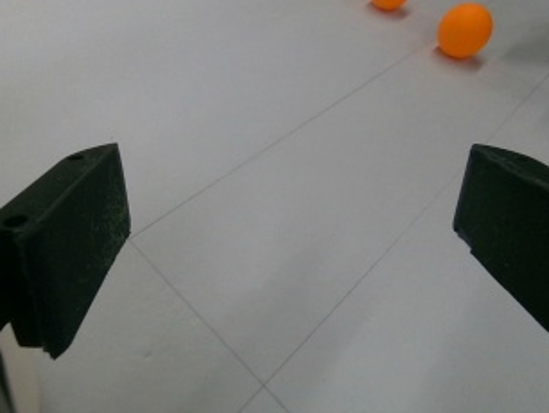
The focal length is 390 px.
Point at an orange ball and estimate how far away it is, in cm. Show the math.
Position in the image: (463, 35)
Opposite edges: (448, 13), (482, 47)
Apparent span = √((482 - 448)² + (47 - 13)²) = 48 px
Real span ≈ 3.8 cm
Depth = focal length × real span / apparent span = 390 × 3.8 / 48 = 30.9 cm
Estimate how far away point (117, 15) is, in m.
0.33
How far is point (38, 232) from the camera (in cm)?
6.4
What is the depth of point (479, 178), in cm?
8.8
